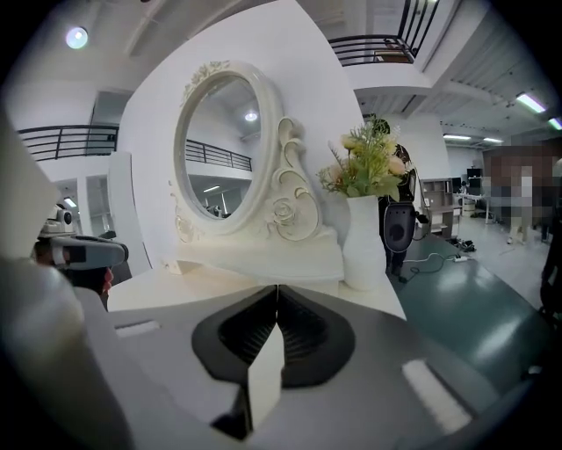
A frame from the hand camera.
How distant is the spot at (306, 119) from the spot at (168, 278)? [cm]
~79.0 cm
Which object, the spot at (225, 227) or the spot at (317, 190), has more distance to the camera?
the spot at (225, 227)
For the spot at (338, 210) and the spot at (182, 115), which is farther from the camera?
the spot at (182, 115)
Which of the spot at (306, 119) and the spot at (168, 278) is at the front, depth-wise?
the spot at (306, 119)
Please determine how far apart the spot at (182, 115) and the spot at (225, 227) are. [cm]
~60.5 cm
What's the distance from my viewpoint to the spot at (371, 286)? [cm]
~26.4 cm
how far away is the spot at (317, 190) from the spot at (338, 210)
[cm]
~7.9 cm
